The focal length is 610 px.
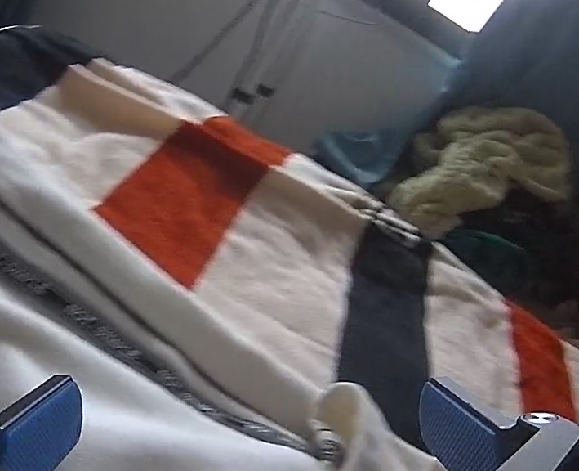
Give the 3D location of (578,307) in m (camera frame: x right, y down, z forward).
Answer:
(0.655, 0.162, 1.259)

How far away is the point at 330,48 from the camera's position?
1.659m

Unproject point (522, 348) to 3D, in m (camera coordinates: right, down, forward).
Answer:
(0.236, 0.113, 0.575)

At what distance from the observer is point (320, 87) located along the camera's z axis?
1691 mm

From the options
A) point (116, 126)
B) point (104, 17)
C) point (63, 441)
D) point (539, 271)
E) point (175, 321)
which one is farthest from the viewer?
point (104, 17)

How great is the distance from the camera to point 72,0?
167.9 centimetres

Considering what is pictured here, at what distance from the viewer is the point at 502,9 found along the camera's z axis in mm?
1429

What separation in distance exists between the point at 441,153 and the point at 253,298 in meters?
1.057

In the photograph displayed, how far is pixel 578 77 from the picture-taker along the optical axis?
147.8cm

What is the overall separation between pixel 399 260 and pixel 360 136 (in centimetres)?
97.1

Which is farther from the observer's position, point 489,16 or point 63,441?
point 489,16

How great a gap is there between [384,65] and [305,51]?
0.746 ft

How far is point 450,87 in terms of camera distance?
4.892 ft

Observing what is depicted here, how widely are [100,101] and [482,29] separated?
3.961 feet

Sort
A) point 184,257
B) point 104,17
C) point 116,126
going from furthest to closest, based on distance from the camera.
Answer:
point 104,17, point 116,126, point 184,257

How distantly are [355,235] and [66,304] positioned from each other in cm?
35.7

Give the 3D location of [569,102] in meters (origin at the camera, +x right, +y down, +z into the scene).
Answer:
(0.764, -0.360, 1.503)

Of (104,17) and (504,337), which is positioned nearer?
(504,337)

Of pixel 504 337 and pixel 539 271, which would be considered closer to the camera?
pixel 504 337

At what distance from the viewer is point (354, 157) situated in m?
1.492

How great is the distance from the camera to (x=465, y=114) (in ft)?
4.672

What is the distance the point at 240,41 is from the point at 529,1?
0.794 m

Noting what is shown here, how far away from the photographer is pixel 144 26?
1690 mm
